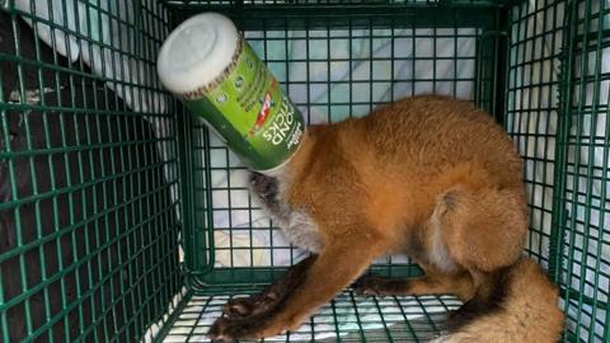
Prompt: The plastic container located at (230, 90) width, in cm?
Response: roughly 9.3 cm

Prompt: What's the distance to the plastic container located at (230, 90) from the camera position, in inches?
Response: roughly 33.2 in

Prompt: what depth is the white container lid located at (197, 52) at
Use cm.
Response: roughly 83.7 cm

